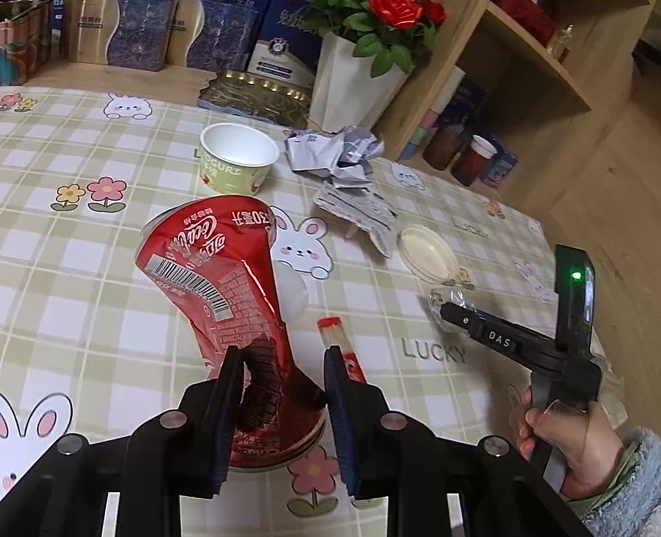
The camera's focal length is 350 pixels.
Pick the farther one: pixel (182, 359) or pixel (335, 255).
Pixel (335, 255), by depth.
Give me the range from the camera to pixel (45, 131). Report lengths in inches. Round it.
Roughly 12 in.
Determine whether pixel (256, 127) is located at a distance greater than 40 in from the camera.
no
Checking: how far is pixel (198, 225) from my camera right now, in inches? Round it.
The depth is 4 in.
How far is pixel (51, 250) beyond pixel (252, 392) as seen from the camera, in inches? Round it.
Around 5 in, I think.
distance pixel (51, 250) and pixel (256, 127)
Report lengths in inches. Round it.
14 in or so.
